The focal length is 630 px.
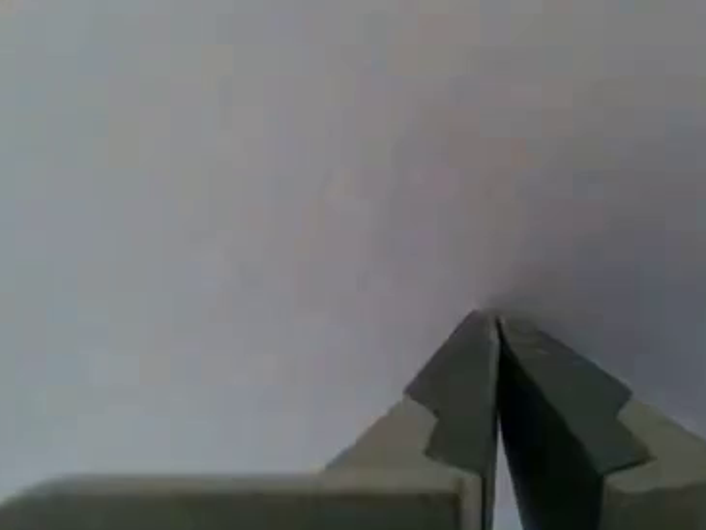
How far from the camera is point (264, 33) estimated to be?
0.371ft

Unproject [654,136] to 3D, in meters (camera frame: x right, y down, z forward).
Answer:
(0.044, -0.019, 0.086)

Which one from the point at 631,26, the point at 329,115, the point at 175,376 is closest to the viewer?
the point at 631,26

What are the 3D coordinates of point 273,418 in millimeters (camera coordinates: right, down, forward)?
(-15, 30, 128)

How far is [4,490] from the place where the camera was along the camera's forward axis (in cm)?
17.1

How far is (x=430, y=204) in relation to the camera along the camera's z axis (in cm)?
10.4

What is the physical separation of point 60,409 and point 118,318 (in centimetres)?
3.1

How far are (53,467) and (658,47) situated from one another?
0.16 meters

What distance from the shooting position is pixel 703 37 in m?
0.08

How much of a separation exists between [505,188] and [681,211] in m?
0.03

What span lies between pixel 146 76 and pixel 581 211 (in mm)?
87

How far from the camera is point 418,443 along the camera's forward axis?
61mm

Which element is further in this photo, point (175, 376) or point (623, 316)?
point (175, 376)

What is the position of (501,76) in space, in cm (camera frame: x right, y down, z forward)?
(2.3, -3.0, 9.5)

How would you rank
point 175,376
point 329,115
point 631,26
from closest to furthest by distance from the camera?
point 631,26
point 329,115
point 175,376

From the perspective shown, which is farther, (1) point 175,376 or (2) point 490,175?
(1) point 175,376

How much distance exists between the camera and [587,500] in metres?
0.06

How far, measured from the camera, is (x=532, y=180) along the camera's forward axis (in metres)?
0.10

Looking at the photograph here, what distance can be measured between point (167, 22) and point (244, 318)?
0.190 feet

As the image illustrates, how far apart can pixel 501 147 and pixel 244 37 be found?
0.05 metres

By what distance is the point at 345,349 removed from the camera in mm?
118

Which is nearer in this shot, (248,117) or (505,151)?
(505,151)

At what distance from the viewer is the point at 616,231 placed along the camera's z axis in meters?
0.09
